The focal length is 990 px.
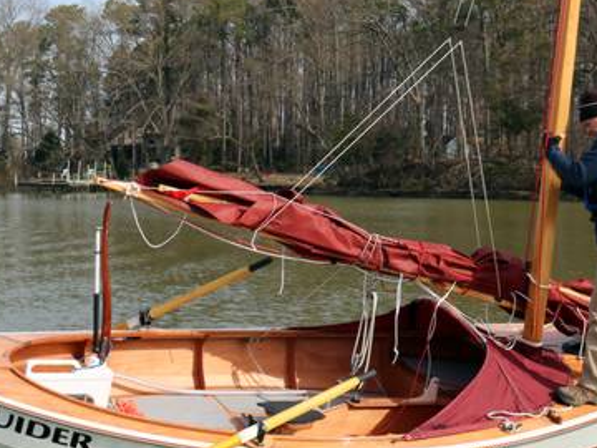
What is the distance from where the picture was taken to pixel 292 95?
76.6 meters

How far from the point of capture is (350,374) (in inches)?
398

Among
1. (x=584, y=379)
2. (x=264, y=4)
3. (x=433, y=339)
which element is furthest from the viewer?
(x=264, y=4)

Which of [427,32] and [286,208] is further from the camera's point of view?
[427,32]

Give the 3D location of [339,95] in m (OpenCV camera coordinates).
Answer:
(3.05, -9.73, 76.20)

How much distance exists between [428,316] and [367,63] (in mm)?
66518

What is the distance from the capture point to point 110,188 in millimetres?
7465

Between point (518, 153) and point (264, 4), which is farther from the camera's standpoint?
point (264, 4)

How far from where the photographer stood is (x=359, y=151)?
67937mm

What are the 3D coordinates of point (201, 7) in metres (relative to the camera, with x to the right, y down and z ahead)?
(-7.59, -16.86, 78.05)

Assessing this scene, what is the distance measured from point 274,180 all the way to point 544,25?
1978 centimetres

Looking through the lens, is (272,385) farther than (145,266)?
No

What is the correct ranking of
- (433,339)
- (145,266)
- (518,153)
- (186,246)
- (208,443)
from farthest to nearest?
(518,153) → (186,246) → (145,266) → (433,339) → (208,443)

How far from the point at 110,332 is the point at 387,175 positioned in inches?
2204

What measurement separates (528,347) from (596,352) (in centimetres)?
72

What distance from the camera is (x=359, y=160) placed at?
67.3m

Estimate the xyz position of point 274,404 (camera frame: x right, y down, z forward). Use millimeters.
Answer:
(-215, 1614, 8847)

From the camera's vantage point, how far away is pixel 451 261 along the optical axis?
8.97 m

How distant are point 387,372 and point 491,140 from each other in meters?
56.4

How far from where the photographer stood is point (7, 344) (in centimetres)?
866

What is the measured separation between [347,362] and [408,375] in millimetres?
690

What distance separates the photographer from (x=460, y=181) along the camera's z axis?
59177mm

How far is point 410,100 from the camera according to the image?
6861 centimetres
